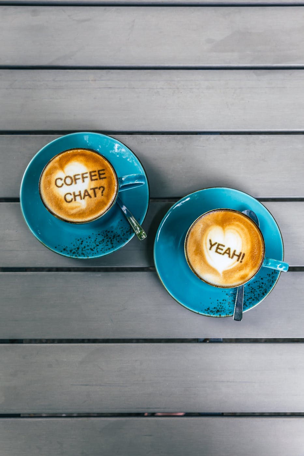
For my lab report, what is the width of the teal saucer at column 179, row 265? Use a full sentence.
To fit around the teal saucer at column 179, row 265, the fingers should spread 15.1cm.
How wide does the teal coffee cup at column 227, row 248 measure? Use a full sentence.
The teal coffee cup at column 227, row 248 is approximately 8.8cm in width.
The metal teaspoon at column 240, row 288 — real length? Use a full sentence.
End to end, the metal teaspoon at column 240, row 288 spans about 12.8cm.
